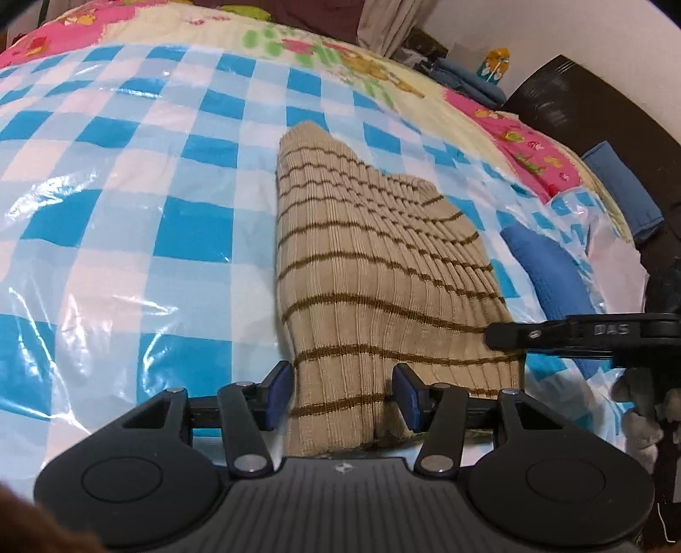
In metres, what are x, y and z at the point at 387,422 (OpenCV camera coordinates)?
(0.021, 0.062, 0.143)

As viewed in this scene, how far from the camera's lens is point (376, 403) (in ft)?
0.469

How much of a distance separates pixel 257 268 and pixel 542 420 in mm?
189

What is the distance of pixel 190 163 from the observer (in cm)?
23.6

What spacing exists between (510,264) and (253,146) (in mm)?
346

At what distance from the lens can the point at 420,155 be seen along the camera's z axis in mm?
423

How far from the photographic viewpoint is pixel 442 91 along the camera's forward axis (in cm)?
99.0

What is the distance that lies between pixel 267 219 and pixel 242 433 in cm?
19.7

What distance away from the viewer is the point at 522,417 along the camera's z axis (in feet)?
0.264

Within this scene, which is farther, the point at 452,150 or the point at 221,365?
the point at 452,150

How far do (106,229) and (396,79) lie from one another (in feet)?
3.008

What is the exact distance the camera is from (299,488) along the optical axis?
53 mm

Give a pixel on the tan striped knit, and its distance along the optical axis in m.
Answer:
(375, 272), 0.174 m

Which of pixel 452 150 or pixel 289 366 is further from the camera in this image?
pixel 452 150

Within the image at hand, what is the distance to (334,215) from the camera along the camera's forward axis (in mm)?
196

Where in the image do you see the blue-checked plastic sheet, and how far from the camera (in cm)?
(128, 213), 18.1 cm

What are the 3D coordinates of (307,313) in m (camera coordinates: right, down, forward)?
(-0.018, 0.010, 0.161)

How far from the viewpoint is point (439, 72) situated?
128.0 centimetres

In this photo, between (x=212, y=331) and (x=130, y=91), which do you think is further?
(x=130, y=91)
